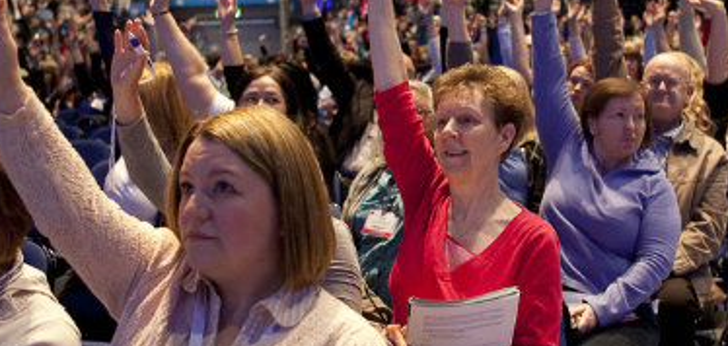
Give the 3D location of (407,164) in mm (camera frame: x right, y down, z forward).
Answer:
(107, -21, 2330)

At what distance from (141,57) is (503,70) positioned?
91 cm

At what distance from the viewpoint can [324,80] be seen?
438 centimetres

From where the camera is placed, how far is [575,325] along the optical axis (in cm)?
275

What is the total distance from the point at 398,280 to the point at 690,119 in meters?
1.85

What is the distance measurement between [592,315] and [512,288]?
2.92 ft

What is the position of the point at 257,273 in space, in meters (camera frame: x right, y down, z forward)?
(-0.17, 0.16, 1.56)

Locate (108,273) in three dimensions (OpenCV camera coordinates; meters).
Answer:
(-0.41, 0.16, 1.61)

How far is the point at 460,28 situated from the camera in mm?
3317

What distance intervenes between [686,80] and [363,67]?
1761 mm

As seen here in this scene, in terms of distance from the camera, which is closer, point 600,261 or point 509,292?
point 509,292

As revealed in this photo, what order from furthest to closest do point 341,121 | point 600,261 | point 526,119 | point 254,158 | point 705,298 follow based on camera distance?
point 341,121 → point 705,298 → point 600,261 → point 526,119 → point 254,158

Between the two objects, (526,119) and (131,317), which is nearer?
(131,317)

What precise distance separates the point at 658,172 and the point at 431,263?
1162mm

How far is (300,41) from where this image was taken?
18.5 metres

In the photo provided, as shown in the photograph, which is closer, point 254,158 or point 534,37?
point 254,158

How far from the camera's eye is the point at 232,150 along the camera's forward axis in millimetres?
1506

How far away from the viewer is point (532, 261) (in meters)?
2.18

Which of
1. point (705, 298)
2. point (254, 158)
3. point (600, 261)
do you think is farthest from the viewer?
point (705, 298)

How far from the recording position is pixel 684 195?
3.56 m

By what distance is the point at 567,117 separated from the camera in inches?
129

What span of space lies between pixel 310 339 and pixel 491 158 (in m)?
1.03

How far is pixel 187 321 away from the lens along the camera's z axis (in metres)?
1.55
